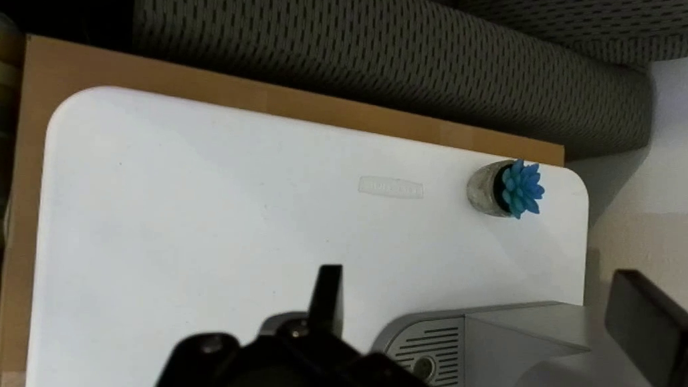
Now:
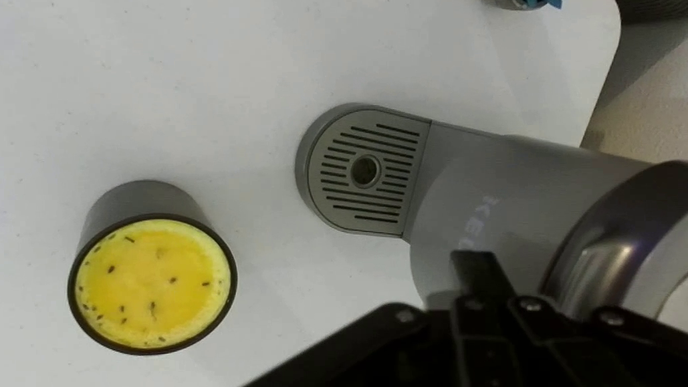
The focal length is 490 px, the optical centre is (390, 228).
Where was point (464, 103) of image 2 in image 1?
[483, 286]
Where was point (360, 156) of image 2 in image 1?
[418, 359]
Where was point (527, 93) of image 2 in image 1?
[529, 261]
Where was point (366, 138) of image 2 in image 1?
[419, 344]
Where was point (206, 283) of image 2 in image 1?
out of view
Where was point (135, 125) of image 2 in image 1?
out of view
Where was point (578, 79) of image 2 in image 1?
[565, 237]
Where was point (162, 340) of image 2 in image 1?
out of view
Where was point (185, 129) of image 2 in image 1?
hidden
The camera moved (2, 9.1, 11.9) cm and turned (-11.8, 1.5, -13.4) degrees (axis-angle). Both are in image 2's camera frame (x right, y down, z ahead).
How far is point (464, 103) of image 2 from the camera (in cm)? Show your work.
Match in image 1: (483, 286)
Lens distortion: small
Corrected for the turn = (483, 286) rotated by (11.8, -1.5, 13.4) degrees = (465, 204)
Shift in y = 204 − 103 = 101 px
Pixels from centre = 204 − 228 = -24 px
Depth = (focal length × move down − pixels from centre × move ahead) / shift = (490 × 9.1 − (-24) × 11.9) / 101 = (4459 − (-285.6)) / 101 = 4744.6 / 101 = 47.0 cm
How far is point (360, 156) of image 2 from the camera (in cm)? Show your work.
Match in image 1: (418, 359)
Lens distortion: small
Corrected for the turn = (418, 359) rotated by (11.8, -1.5, 13.4) degrees = (386, 257)
Shift in y = 257 − 156 = 101 px
Pixels from centre = 257 − 228 = 29 px
Depth = (focal length × move down − pixels from centre × move ahead) / shift = (490 × 9.1 − 29 × 11.9) / 101 = (4459 − 345.1) / 101 = 4113.9 / 101 = 40.7 cm
